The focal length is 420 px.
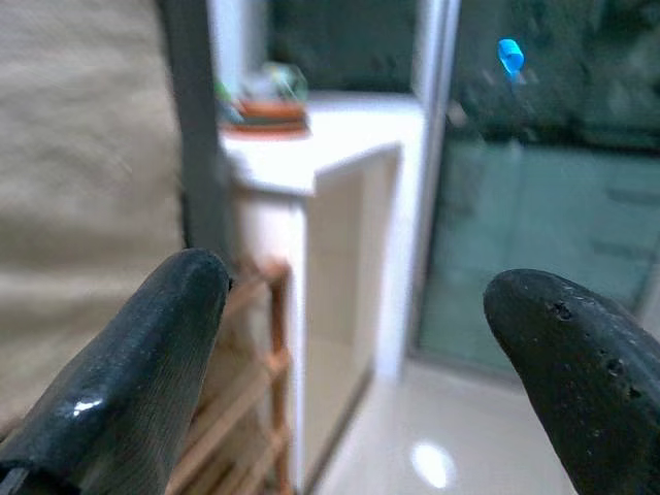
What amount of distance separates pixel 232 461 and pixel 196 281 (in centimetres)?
79.5

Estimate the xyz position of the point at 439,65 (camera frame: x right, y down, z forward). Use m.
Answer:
(0.264, -0.441, 1.038)

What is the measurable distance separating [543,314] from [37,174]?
340mm

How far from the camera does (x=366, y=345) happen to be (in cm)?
112.7

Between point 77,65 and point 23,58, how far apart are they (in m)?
0.038

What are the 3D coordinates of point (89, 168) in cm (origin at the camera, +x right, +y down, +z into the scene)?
(-19.6, -6.0, 33.4)

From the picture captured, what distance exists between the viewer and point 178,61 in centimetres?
40.7

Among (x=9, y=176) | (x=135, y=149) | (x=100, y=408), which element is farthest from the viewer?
(x=135, y=149)

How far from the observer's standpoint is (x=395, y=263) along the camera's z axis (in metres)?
1.122

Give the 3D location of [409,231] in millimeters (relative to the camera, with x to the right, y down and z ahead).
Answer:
(199, -30, 1088)

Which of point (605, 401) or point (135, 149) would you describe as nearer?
point (605, 401)

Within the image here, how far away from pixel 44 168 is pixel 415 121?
2.798 ft

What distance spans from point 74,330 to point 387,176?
2.637 feet

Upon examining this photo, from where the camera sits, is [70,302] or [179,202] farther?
[179,202]

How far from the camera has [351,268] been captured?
90.9 centimetres

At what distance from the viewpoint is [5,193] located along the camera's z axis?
0.282 metres

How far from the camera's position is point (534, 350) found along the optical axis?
8.2cm

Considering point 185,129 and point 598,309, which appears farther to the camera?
point 185,129

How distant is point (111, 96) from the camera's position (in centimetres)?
34.3

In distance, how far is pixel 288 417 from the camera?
2.607 feet

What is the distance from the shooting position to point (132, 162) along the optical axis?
1.218ft

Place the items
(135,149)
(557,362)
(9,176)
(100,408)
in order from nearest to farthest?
(100,408) < (557,362) < (9,176) < (135,149)

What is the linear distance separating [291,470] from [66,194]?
72.4cm
